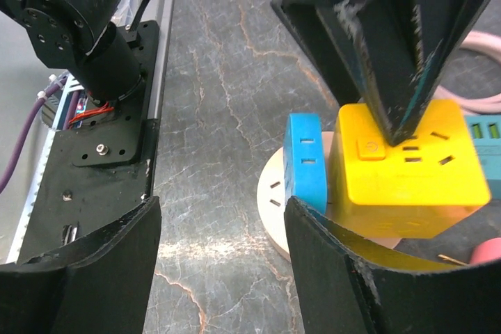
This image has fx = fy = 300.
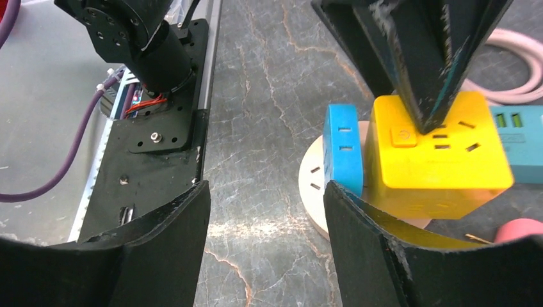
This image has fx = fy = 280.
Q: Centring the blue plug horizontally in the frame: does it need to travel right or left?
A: left
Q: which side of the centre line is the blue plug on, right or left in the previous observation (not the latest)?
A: right
